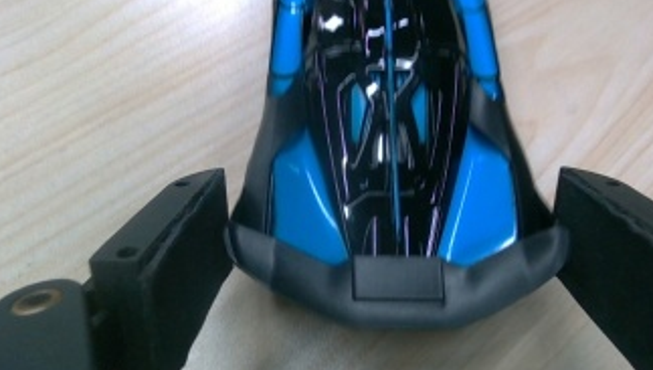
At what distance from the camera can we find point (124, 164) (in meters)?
0.13

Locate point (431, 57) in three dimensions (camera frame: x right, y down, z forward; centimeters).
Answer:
(2.3, -2.7, 9.2)

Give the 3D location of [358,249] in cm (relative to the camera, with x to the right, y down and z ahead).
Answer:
(0.6, 1.2, 8.1)

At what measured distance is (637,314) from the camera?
6.5 cm

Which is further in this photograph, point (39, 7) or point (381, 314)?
point (39, 7)

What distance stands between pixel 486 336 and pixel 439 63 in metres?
0.07

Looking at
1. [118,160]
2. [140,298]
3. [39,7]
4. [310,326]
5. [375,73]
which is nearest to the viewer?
[140,298]

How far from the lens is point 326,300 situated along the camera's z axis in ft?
0.25

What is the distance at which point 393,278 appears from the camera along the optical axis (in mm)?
75

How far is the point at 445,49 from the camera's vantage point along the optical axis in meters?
0.09

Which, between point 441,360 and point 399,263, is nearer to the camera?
point 399,263

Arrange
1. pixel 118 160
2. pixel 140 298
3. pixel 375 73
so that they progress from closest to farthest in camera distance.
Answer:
pixel 140 298, pixel 375 73, pixel 118 160

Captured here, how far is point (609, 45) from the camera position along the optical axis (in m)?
0.15

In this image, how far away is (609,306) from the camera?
0.07 metres

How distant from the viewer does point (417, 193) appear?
84 mm

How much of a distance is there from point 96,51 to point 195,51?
3.5 cm

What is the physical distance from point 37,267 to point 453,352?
112 mm

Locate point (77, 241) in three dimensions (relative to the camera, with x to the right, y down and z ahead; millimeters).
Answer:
(-69, 16, 125)

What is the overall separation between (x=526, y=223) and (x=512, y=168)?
0.037 ft

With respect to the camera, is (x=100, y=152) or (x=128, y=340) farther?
(x=100, y=152)

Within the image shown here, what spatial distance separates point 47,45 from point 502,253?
163mm

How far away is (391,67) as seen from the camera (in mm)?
91

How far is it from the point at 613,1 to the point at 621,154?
0.224ft
